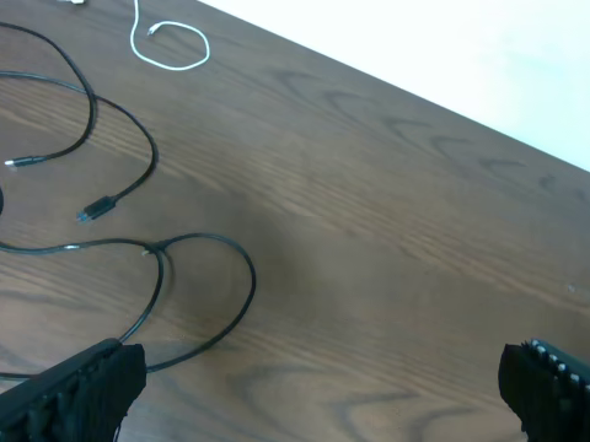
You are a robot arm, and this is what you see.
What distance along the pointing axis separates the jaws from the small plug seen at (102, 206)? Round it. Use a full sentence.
Counting only the direction the gripper points, the small plug seen at (102, 206) is ahead of the jaw tips by 34 cm.
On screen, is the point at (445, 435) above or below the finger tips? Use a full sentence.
In the photo, the point at (445, 435) is below the finger tips.
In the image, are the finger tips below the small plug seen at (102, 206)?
Yes.
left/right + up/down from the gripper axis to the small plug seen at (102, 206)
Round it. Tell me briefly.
Shift 25 cm left and 11 cm down.
